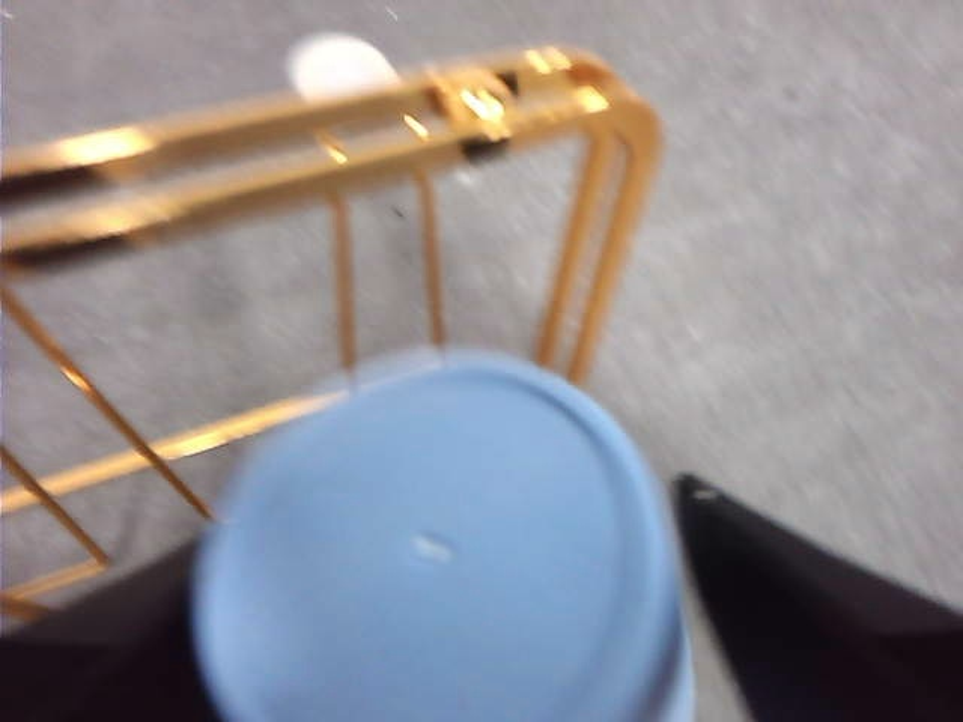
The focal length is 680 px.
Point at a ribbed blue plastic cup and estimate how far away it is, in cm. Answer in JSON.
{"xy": [446, 549], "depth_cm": 8.3}
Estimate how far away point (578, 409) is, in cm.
9.1
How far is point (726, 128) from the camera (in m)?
0.361
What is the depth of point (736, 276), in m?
0.307
